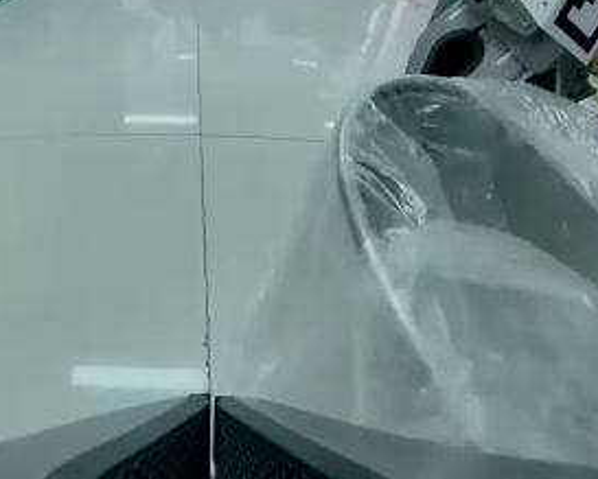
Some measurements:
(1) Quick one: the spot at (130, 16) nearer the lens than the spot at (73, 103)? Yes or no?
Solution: no
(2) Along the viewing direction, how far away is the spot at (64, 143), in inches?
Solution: 18.9 inches
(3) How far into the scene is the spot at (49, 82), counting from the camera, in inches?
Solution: 23.3 inches
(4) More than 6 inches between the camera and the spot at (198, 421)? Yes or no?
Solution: no
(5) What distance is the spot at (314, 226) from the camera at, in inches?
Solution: 19.9 inches
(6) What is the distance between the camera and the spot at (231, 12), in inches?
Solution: 44.8 inches
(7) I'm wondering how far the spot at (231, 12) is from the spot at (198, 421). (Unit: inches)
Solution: 56.4 inches
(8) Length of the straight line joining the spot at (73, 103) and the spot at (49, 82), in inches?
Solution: 5.8 inches
